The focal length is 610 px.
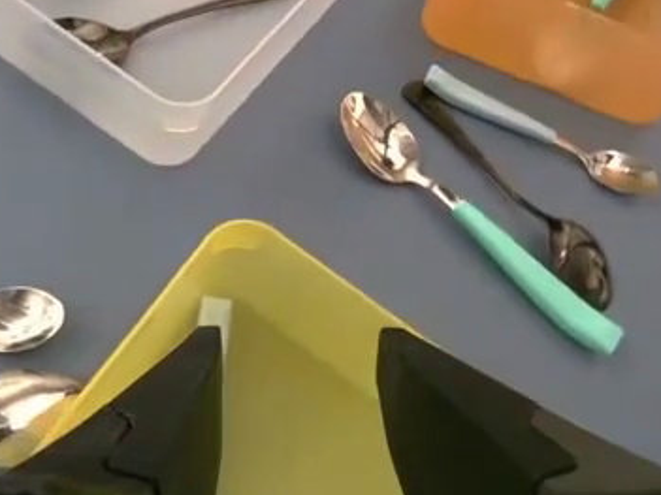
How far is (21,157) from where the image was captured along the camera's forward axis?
286mm

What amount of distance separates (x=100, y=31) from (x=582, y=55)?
0.920ft

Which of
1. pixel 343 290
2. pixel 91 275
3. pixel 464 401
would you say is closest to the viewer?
pixel 464 401

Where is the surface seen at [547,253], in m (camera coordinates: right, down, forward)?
(0.121, 0.003, 0.366)

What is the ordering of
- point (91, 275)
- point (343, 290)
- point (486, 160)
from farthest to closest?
point (486, 160) → point (91, 275) → point (343, 290)

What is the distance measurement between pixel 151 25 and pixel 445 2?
173 millimetres

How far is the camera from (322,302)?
255 millimetres

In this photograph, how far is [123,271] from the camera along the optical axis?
281 millimetres

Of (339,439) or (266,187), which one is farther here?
(266,187)

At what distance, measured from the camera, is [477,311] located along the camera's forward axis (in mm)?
334

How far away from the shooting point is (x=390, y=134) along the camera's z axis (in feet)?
1.144

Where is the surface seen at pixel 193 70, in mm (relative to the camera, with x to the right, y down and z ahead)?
(-78, -100, 338)

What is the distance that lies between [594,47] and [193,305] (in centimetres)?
27.8

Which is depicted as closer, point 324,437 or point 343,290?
point 343,290

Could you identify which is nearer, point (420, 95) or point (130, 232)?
point (130, 232)

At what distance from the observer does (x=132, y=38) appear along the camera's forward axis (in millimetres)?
328

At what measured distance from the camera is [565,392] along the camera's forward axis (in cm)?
33.2

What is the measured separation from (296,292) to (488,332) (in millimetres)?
122

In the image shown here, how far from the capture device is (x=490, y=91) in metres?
0.404

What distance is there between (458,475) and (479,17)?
0.346m

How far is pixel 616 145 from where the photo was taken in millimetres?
417

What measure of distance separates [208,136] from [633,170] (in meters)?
0.259

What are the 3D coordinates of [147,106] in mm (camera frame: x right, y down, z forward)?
(-80, -61, 257)
